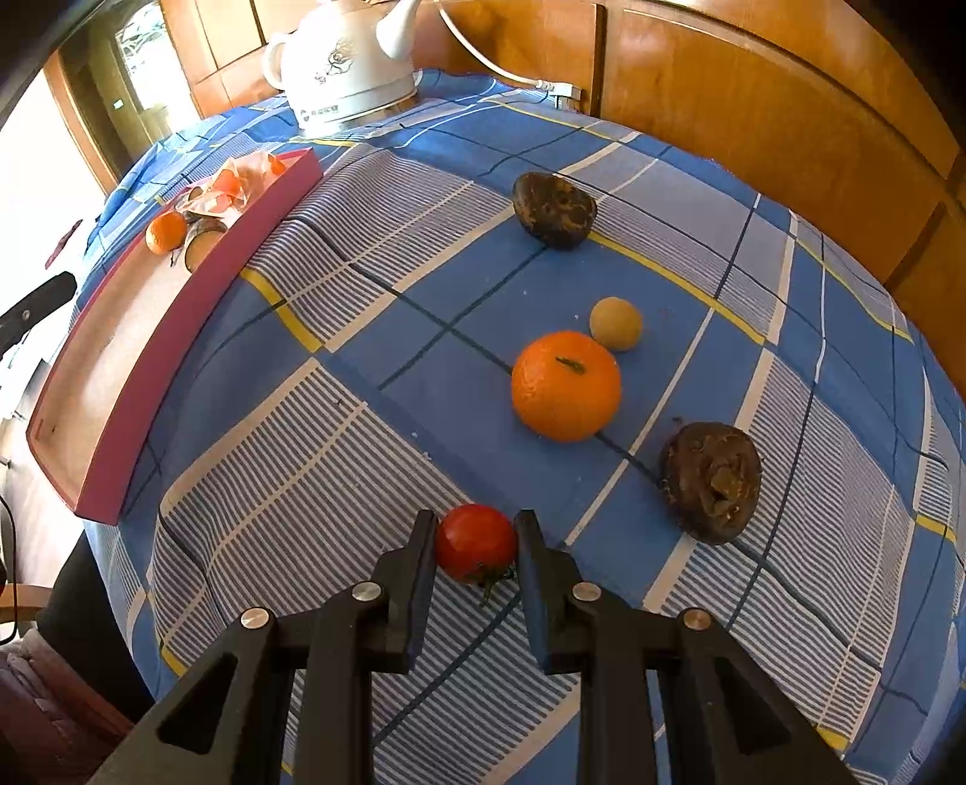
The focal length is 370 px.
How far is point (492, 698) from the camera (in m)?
0.10
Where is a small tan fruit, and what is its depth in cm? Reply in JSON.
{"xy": [616, 323], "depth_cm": 14.5}
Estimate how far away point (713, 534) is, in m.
0.11
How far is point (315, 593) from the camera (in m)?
0.12
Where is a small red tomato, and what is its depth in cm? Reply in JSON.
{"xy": [476, 540], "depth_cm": 10.5}
